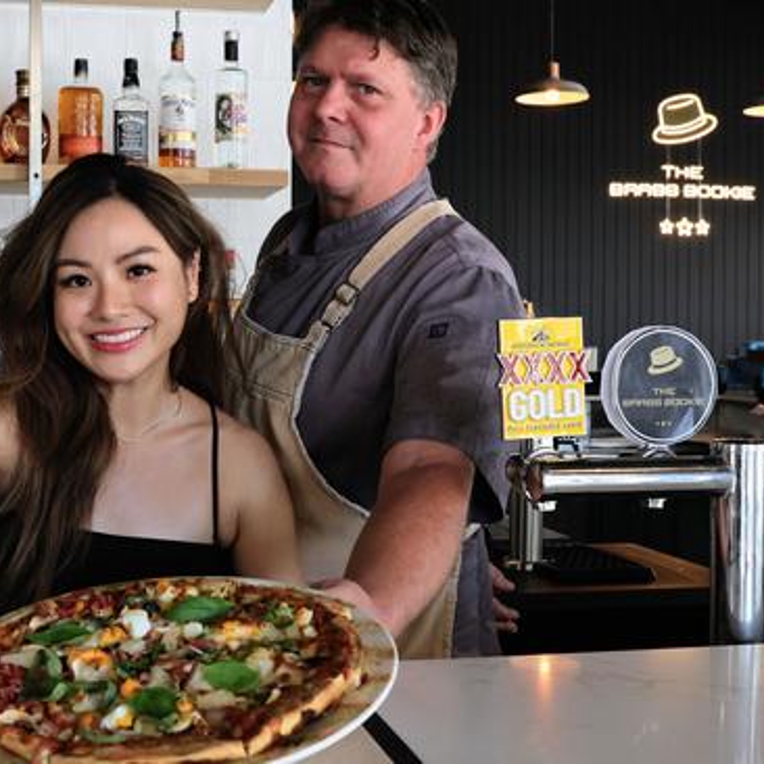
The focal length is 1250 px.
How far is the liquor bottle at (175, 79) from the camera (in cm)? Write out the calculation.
Opposite edges: (178, 11), (177, 168)
Actual span ≈ 35.1 cm
Span in pixels = √((178 − 177)² + (168 − 11)²) = 157 px
Depth = focal length × actual span / span in pixels = 1250 × 35.1 / 157 = 279.5 cm
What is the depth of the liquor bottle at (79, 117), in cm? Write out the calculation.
Opposite edges: (80, 57), (80, 158)
Actual span ≈ 22.6 cm
Span in pixels = 158 − 57 = 101 px
Depth = focal length × actual span / span in pixels = 1250 × 22.6 / 101 = 279.7 cm
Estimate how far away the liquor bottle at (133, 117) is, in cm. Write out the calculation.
Opposite edges: (131, 57), (131, 160)
Actual span ≈ 23.0 cm
Span in pixels = 160 − 57 = 103 px
Depth = focal length × actual span / span in pixels = 1250 × 23.0 / 103 = 279.1 cm
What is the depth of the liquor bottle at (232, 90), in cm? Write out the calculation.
Opposite edges: (232, 30), (229, 168)
Actual span ≈ 31.5 cm
Span in pixels = √((232 − 229)² + (168 − 30)²) = 138 px
Depth = focal length × actual span / span in pixels = 1250 × 31.5 / 138 = 285.3 cm
